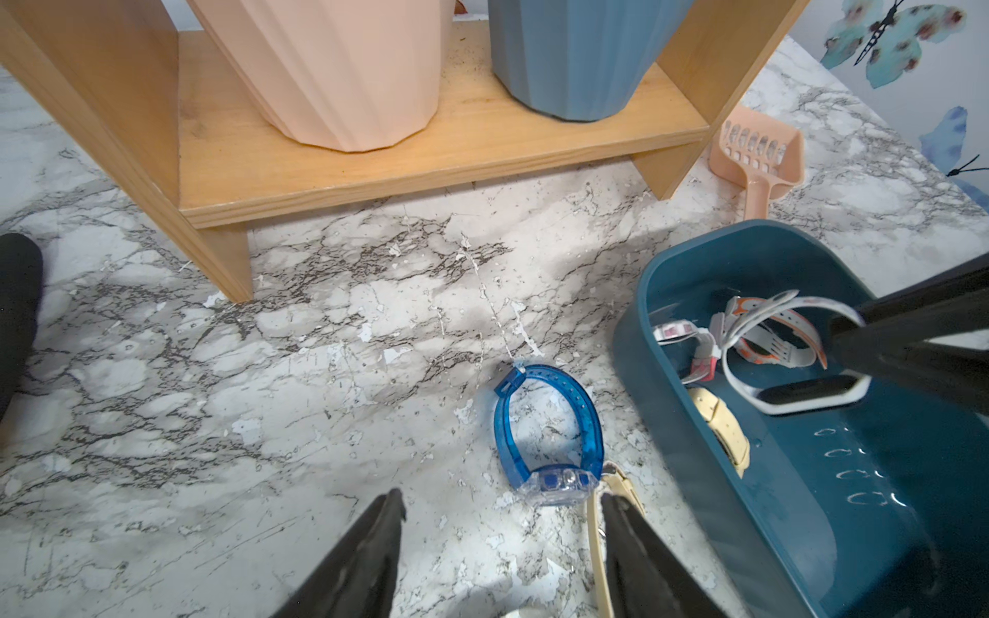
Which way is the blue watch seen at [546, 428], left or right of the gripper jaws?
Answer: Easy: right.
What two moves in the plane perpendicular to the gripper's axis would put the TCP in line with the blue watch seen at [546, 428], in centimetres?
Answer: It's 3.1 centimetres to the right and 7.4 centimetres down in the gripper's frame.
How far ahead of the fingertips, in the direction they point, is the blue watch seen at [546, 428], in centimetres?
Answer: Approx. 10.7 centimetres.
